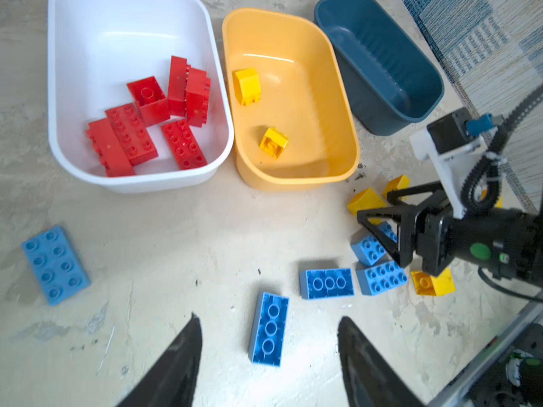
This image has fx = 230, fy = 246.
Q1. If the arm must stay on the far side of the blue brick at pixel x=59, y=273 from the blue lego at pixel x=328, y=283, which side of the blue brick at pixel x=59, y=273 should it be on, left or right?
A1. left

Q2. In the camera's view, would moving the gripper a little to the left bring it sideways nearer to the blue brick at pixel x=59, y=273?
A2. yes

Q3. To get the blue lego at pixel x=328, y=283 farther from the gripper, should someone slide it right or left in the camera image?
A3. right

